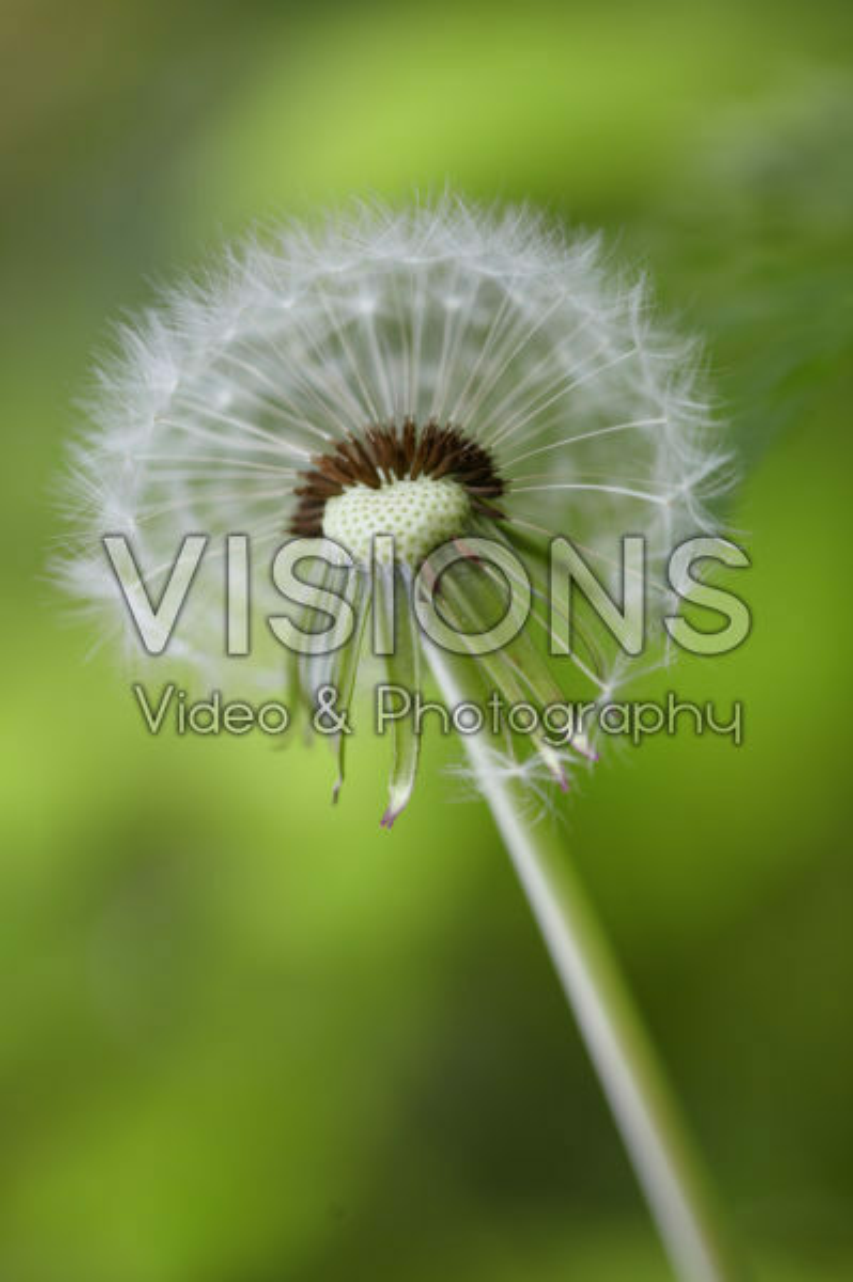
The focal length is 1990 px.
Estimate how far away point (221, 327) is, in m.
0.133
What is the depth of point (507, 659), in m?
0.115
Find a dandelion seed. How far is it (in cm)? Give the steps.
Location: (400, 428)
Edges: (80, 447), (708, 415)
Size in pixels = sqrt((708 - 80)**2 + (447 - 415)**2) = 629 px
Physical size ~ 4.2 cm
Distance = focal length * physical size / size in pixels = 1990 * 4.2 / 629 = 13.3 cm
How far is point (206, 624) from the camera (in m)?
0.135
